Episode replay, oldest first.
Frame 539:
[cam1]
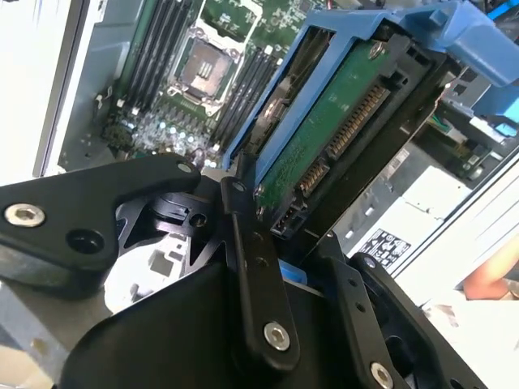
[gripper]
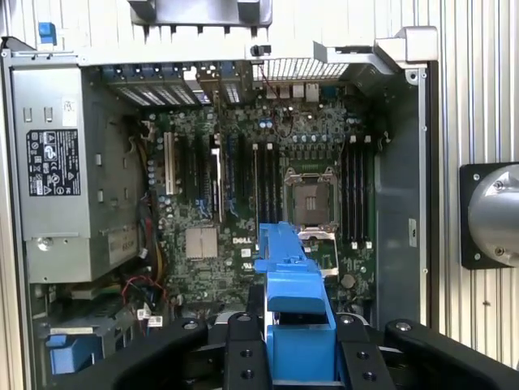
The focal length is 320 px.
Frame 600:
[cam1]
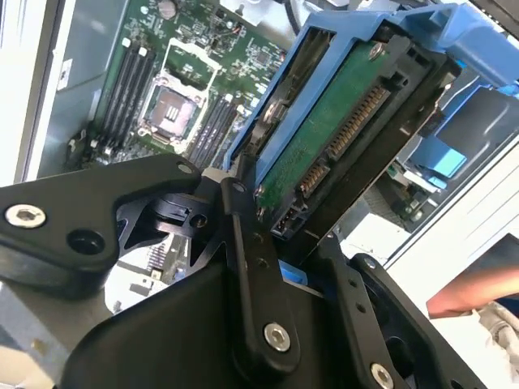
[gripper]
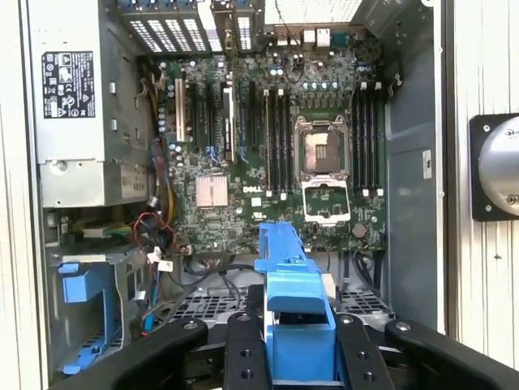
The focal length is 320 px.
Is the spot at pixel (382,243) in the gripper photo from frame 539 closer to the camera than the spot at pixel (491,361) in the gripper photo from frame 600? no
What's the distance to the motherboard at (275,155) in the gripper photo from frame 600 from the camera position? 45.7 centimeters
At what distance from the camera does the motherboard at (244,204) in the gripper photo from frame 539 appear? 46.0 centimeters
